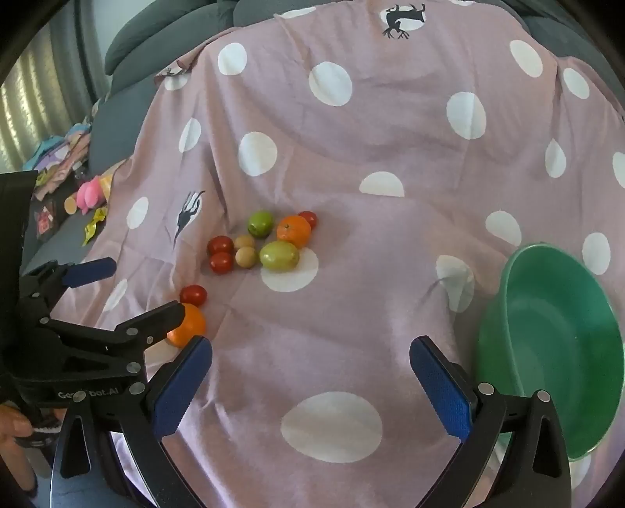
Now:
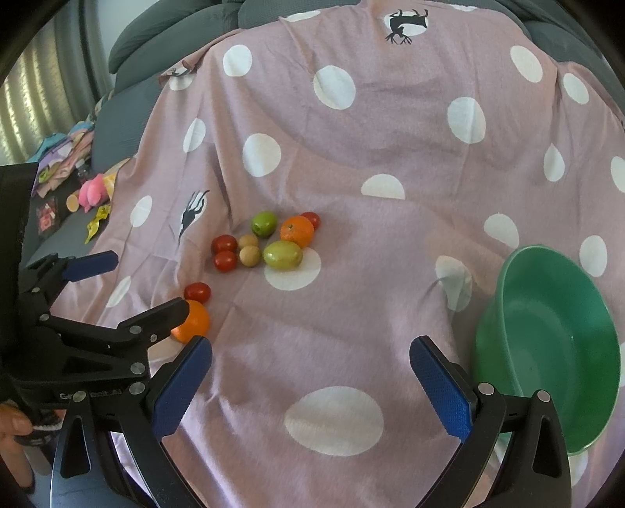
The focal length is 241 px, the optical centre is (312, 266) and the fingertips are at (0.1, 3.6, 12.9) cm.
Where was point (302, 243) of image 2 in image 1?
[299, 243]
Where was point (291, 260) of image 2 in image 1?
[288, 261]
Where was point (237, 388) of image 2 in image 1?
[233, 393]
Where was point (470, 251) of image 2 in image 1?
[471, 248]
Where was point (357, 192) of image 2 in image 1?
[355, 189]
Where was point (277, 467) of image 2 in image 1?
[275, 473]
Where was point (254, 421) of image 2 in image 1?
[250, 428]
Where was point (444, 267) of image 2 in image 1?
[445, 266]
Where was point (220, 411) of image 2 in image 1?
[216, 417]
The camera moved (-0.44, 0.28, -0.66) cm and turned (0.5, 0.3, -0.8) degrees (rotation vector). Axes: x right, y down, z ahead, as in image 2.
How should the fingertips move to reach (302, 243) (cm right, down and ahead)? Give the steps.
Match in image 1: (299, 243)
Lens distortion: small
Without the rotation = (299, 243) rotated by (-0.5, -0.3, 0.8) degrees = (298, 245)
Parallax in x = 298 - 302 = -4 px, too small to triangulate
Estimated depth ≈ 28.9 cm
Right of the camera = (x - centre x) * depth / focal length = (302 - 312) * 28.9 / 241 = -1.2 cm
Down from the camera = (y - centre y) * depth / focal length = (243 - 266) * 28.9 / 241 = -2.8 cm
From the fingertips = (right, down, depth) - fingertips = (-1.2, -2.8, 28.9) - (0.1, 3.6, 12.9) = (-1.3, -6.4, 16.0) cm
If I closed now, would that point be between the fingertips? no
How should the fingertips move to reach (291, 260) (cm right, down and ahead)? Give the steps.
Match in image 1: (288, 261)
Lens distortion: small
Without the rotation = (288, 261) rotated by (-0.5, -0.3, 0.8) degrees = (287, 263)
Parallax in x = 287 - 291 = -4 px, too small to triangulate
Estimated depth ≈ 26.8 cm
Right of the camera = (x - centre x) * depth / focal length = (291 - 312) * 26.8 / 241 = -2.3 cm
Down from the camera = (y - centre y) * depth / focal length = (260 - 266) * 26.8 / 241 = -0.7 cm
From the fingertips = (right, down, depth) - fingertips = (-2.3, -0.7, 26.8) - (0.1, 3.6, 12.9) = (-2.4, -4.3, 13.9) cm
If I closed now, would that point be between the fingertips? no
